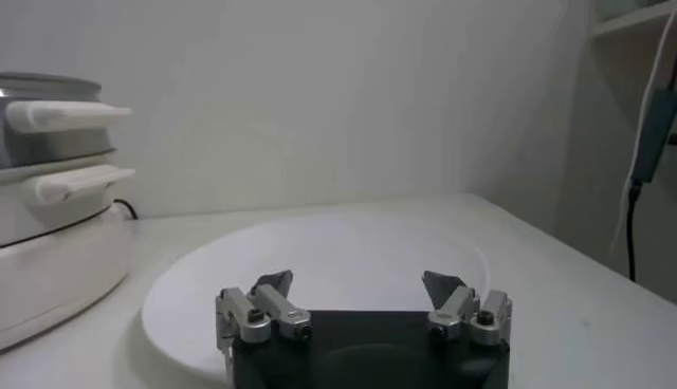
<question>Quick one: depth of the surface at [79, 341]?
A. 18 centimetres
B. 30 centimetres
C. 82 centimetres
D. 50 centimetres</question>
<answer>B.</answer>
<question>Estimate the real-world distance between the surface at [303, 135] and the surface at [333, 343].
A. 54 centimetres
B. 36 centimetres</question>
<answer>A.</answer>
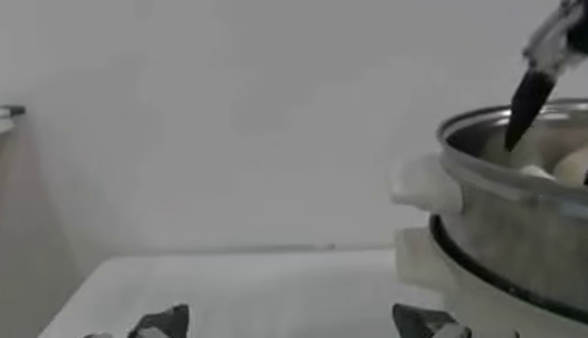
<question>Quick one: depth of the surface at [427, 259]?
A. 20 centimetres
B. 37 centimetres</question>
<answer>B.</answer>
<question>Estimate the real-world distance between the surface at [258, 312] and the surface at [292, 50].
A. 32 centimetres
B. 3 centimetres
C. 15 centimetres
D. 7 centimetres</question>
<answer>A.</answer>
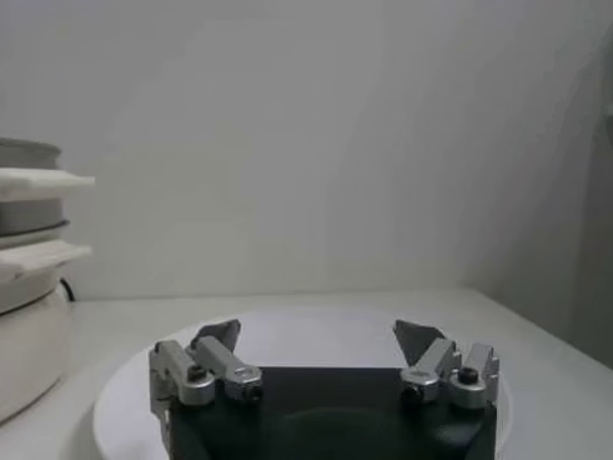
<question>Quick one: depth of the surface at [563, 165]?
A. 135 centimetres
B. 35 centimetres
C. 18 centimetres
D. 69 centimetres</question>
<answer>D.</answer>
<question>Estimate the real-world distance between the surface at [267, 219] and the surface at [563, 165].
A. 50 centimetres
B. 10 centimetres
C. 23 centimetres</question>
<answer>A.</answer>
